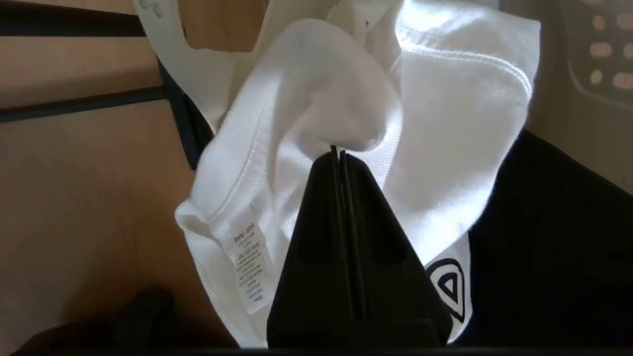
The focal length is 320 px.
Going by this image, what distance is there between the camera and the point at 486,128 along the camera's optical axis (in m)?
0.154

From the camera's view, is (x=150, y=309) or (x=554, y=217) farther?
(x=150, y=309)

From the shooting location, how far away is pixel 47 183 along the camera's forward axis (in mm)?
534

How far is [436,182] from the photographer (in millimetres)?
156

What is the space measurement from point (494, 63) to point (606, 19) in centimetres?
31.9

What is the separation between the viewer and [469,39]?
0.149m

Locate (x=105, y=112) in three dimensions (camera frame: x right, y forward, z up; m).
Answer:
(-0.324, 0.487, 0.102)

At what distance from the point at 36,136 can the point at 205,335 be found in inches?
19.05

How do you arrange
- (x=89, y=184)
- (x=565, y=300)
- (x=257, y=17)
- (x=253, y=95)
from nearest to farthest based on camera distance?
(x=253, y=95)
(x=565, y=300)
(x=257, y=17)
(x=89, y=184)

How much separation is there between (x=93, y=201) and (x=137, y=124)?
17.3 centimetres

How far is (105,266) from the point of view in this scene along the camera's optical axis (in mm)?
606

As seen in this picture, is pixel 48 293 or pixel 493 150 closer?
pixel 493 150

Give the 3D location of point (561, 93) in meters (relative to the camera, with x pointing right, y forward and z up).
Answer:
(0.320, 0.413, 0.111)

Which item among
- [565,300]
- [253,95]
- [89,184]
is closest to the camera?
[253,95]

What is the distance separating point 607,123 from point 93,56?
2.204 feet

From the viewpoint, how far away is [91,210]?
555 millimetres

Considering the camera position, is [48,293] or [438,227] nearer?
[438,227]

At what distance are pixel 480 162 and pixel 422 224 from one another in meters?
0.041

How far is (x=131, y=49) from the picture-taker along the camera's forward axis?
451 millimetres

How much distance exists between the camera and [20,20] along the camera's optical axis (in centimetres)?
22.8

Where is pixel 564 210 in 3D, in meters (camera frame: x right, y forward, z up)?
(0.197, 0.252, -0.025)

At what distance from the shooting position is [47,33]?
0.836 ft

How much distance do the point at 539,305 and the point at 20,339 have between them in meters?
0.958
